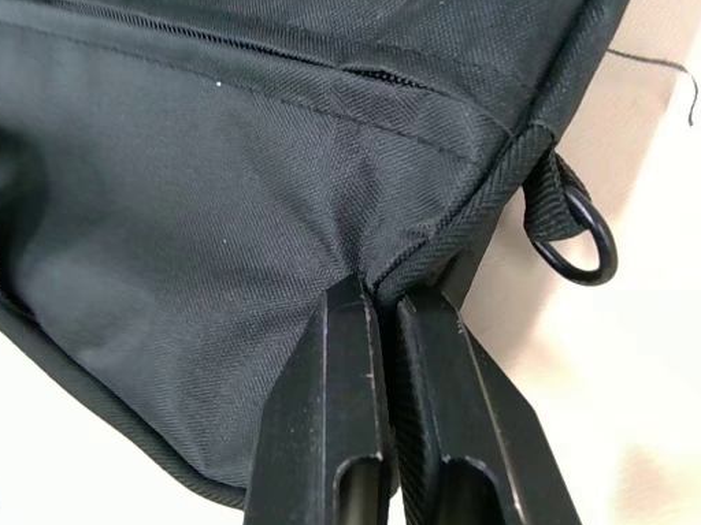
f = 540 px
What is the depth value of the spot at 607,254 (centimeters)? Leave out the unit.
Answer: 9.5
Pick the farther one: the spot at 542,114 or the spot at 128,156.
Answer: spot at 128,156
Tell me the distance from the viewpoint to the spot at 170,342. (Unit: centimeters) Leave out the unit.
Answer: 12.0
Along the viewing direction, how far away is the spot at 612,472 (centimeters)? Leave out the unit.
Answer: 10.8
What distance is there between the spot at 542,114 and the spot at 128,156 (centimeters)? Leave out the unit.
Answer: 10.0
What depth does the camera see the spot at 341,395 at (centimeters)? Leave out the unit.
Answer: 6.5
Depth reading at the spot at 278,0 (centimeters)? Leave out the unit.
Answer: 11.4
